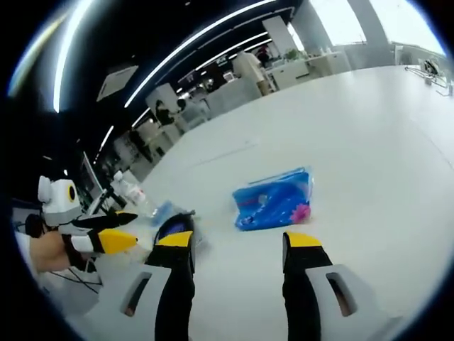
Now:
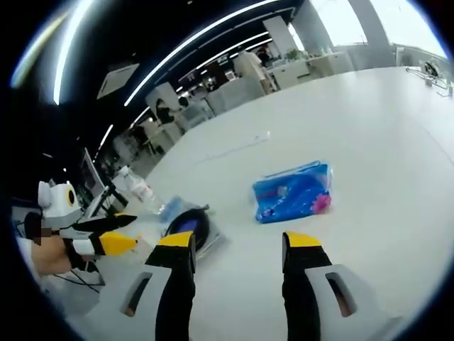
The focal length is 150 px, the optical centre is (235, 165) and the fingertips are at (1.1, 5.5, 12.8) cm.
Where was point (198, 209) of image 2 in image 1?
[185, 214]
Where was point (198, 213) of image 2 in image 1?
[185, 218]
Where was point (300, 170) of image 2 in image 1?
[282, 178]
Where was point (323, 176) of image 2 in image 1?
[304, 185]
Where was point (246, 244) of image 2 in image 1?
[226, 250]
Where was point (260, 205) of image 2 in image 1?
[241, 213]
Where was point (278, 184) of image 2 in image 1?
[259, 192]
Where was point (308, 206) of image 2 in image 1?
[288, 215]
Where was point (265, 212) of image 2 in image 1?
[246, 219]
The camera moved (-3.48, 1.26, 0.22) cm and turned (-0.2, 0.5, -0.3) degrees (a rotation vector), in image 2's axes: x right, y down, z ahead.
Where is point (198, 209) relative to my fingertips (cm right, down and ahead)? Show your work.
In image 1: (185, 214)
Lens distortion: too large to triangulate
Depth by eye ≈ 30.0 cm
Right of the camera ≈ -7.9 cm
Down from the camera ≈ 9.3 cm
Offset = (right, down, depth) - fingertips = (-7.9, 9.3, 30.0) - (1.1, 5.5, 12.8) = (-9.0, 3.8, 17.2) cm
Between the fingers? no
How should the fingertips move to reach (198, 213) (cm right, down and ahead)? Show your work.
In image 1: (185, 218)
Lens distortion: too large to triangulate
Depth by eye ≈ 29.1 cm
Right of the camera ≈ -7.5 cm
Down from the camera ≈ 9.8 cm
Offset = (right, down, depth) - fingertips = (-7.5, 9.8, 29.1) - (1.1, 5.5, 12.8) = (-8.6, 4.3, 16.3) cm
Between the fingers? no
